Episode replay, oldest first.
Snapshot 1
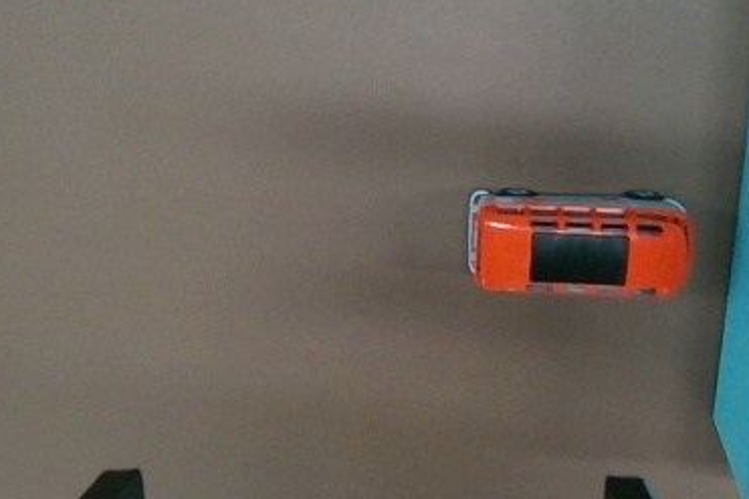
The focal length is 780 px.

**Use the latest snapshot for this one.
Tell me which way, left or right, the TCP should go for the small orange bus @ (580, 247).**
right

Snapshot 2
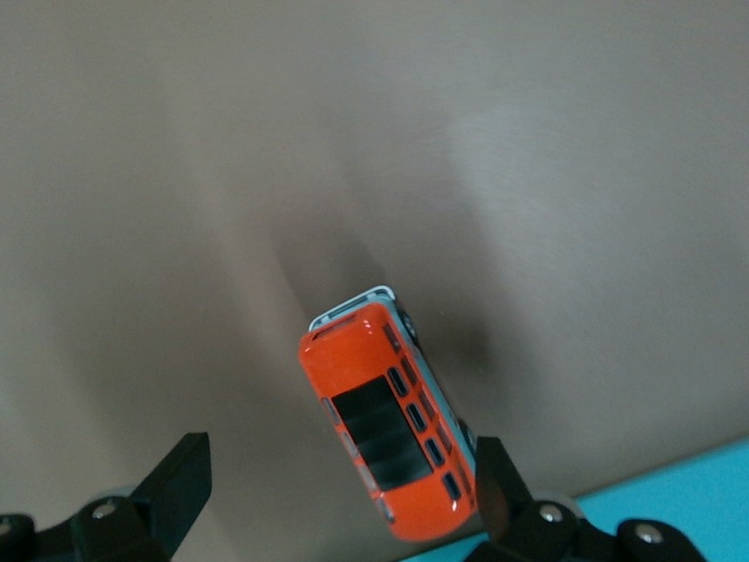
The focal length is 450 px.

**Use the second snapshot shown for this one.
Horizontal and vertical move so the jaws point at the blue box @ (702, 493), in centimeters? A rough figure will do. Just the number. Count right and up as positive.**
[+18, -6]

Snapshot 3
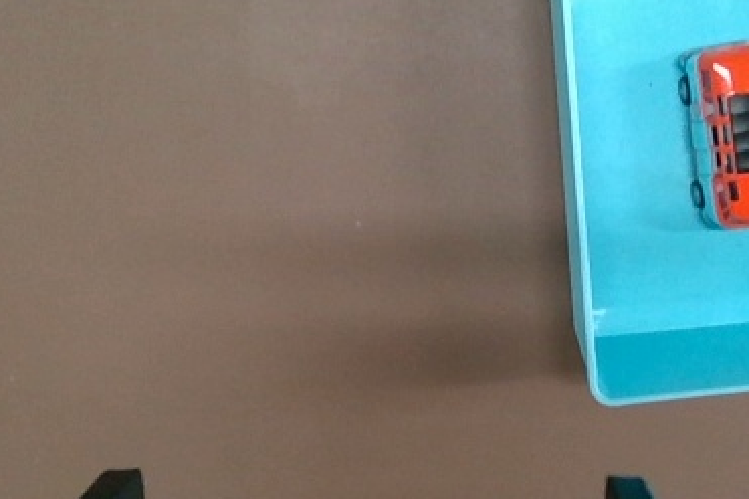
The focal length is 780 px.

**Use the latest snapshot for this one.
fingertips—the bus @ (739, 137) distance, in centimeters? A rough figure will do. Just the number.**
40

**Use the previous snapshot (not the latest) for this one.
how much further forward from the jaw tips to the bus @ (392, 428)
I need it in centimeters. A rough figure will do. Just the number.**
2

